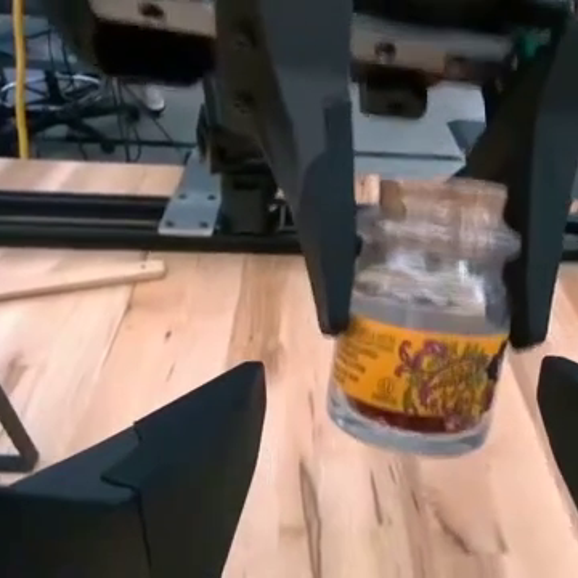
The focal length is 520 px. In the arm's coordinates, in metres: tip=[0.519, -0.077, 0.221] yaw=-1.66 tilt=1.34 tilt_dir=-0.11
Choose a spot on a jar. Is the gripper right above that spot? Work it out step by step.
Jar: at (423, 342)
Spot straight below the gripper: (408, 385)
Error right in the picture ≈ 0.003 m
Error up in the picture ≈ 0.005 m
Picture right, in the arm's axes = (cos(yaw), sin(yaw)) = (cos(-1.66), sin(-1.66)) = (-0.089, -0.996)
Picture up, in the arm's axes = (-sin(yaw), cos(yaw)) = (0.996, -0.089)
Move = error right × picture right + error up × picture up = 0.003 × (-0.089, -0.996) + 0.005 × (0.996, -0.089) = (0.005, -0.003) m
Goal = tip + move = (0.519, -0.077) + (0.005, -0.003) = (0.524, -0.080) m
Distance to move = √(0.005² + (-0.003)²) = 0.006 m
Lined up (within 0.02 m)? 0.006 < 0.02, so yes
